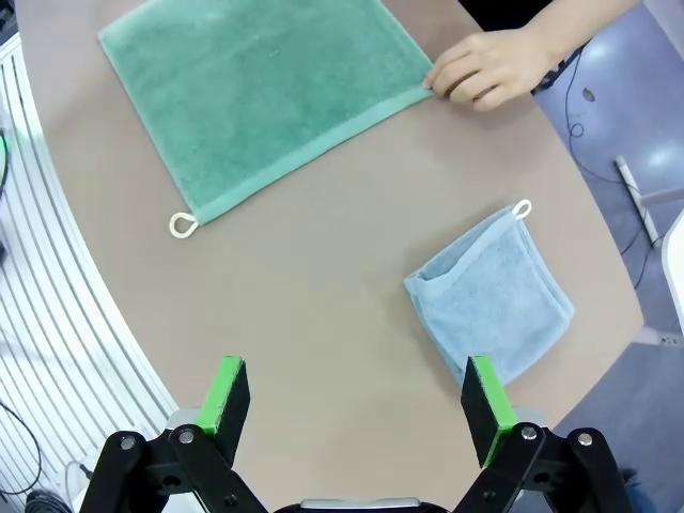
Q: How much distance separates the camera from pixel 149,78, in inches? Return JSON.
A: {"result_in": 15.6}
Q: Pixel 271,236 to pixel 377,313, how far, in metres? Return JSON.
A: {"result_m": 0.140}
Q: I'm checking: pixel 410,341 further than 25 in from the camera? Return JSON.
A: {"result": false}
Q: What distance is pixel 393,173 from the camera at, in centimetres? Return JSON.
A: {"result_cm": 43.0}
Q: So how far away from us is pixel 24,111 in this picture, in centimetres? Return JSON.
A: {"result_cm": 49.1}
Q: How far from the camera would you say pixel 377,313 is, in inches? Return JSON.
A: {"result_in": 16.4}
